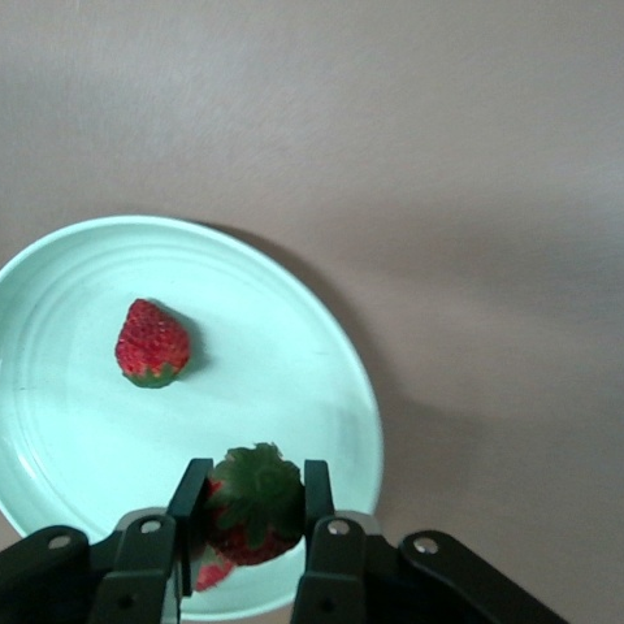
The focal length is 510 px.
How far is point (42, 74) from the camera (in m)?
0.217
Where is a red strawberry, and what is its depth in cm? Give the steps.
Position in the image: (152, 343)
Edges: (125, 376), (172, 317)
Apparent size = √((172 - 125)² + (376 - 317)²) = 75 px
Real size ≈ 3.2 cm
Distance from the camera = focal length · real size / apparent size = 510 · 3.2 / 75 = 21.8 cm
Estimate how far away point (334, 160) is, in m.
0.204
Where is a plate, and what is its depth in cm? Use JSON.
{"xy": [78, 447], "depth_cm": 26.2}
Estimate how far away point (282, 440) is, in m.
0.238
